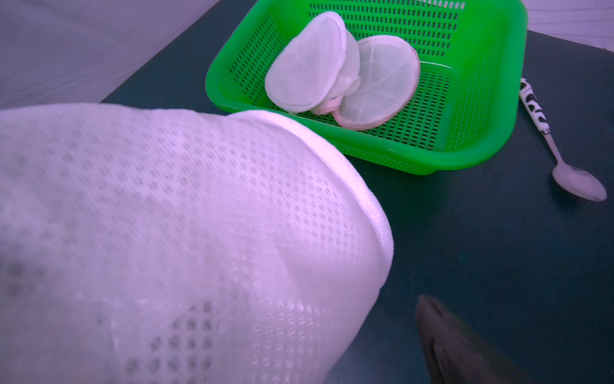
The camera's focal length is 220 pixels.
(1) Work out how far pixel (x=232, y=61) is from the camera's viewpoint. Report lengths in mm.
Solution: 333 millimeters or so.
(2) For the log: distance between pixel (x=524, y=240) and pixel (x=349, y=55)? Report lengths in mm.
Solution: Around 314 millimeters.
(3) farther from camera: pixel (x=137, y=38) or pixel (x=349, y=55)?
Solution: Pixel (x=137, y=38), it's more distant.
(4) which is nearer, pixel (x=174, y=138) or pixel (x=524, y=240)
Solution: I'd say pixel (x=174, y=138).
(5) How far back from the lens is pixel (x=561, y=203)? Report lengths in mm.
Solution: The camera is 260 millimeters from pixel (x=561, y=203).
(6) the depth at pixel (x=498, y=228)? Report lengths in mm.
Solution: Around 261 millimeters.
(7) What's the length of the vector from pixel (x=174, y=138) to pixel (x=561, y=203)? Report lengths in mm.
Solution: Looks like 396 millimeters.
